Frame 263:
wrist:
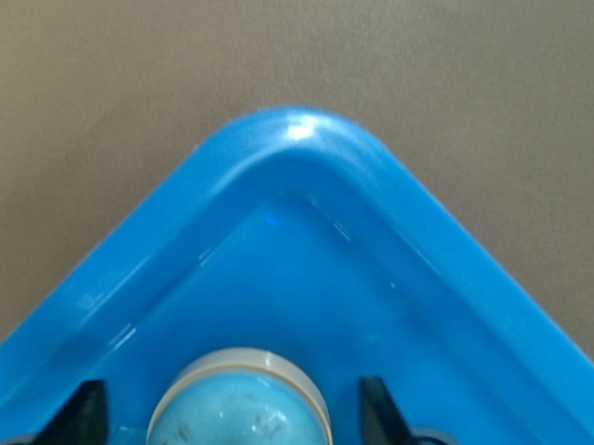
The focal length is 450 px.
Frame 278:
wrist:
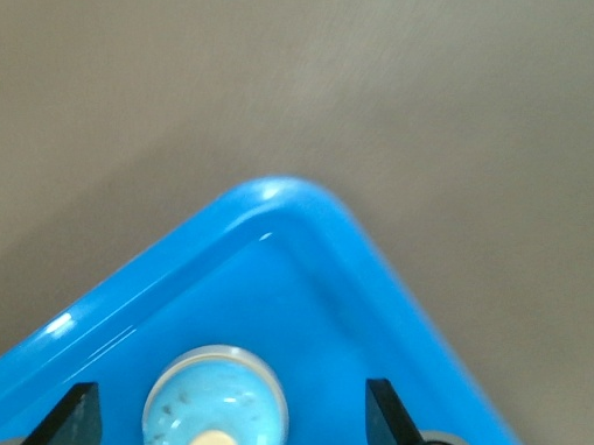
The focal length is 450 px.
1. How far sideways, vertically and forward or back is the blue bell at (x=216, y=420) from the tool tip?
Left 8 mm, down 22 mm and forward 16 mm.
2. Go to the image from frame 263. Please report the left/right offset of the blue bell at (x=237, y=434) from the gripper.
Right 3 mm.
